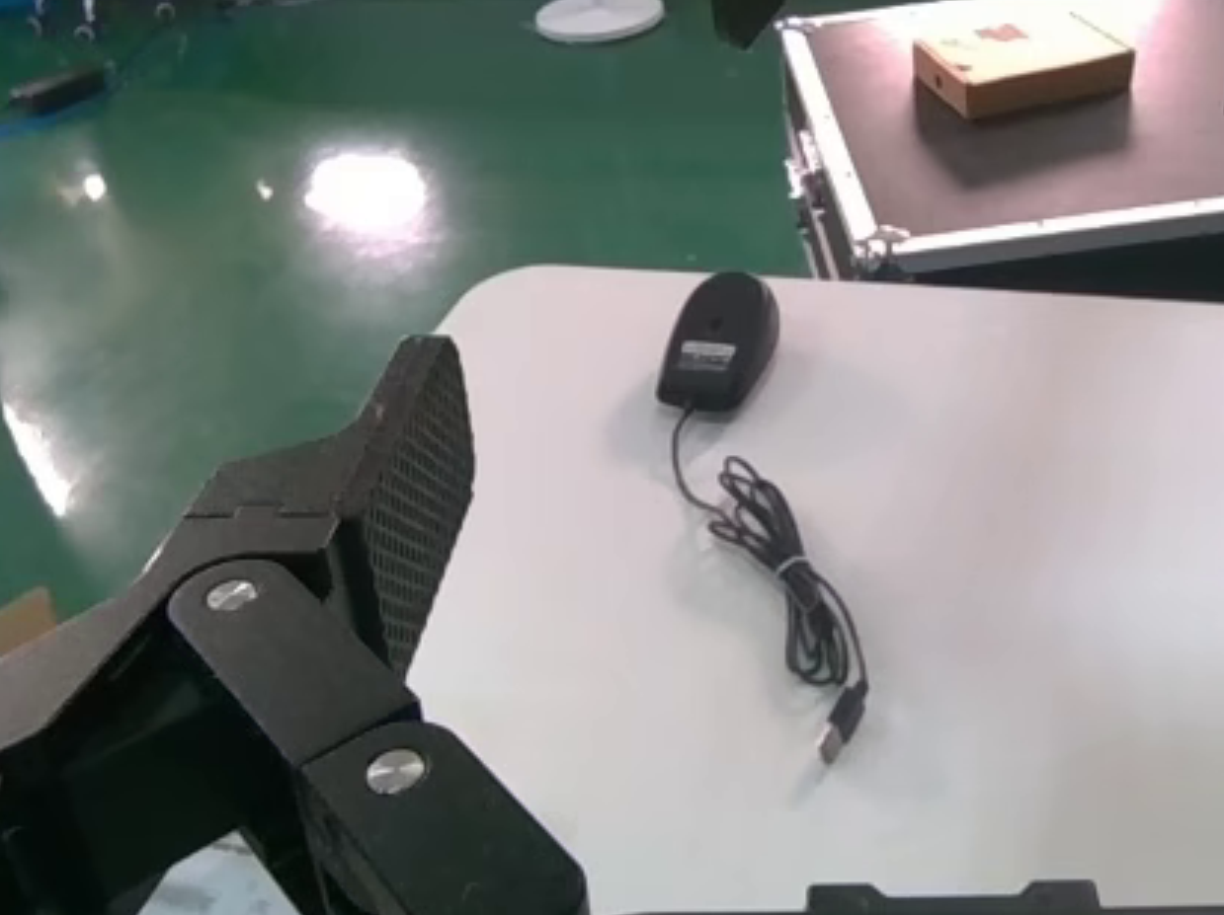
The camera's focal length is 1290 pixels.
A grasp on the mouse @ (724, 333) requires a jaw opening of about 6.0cm.
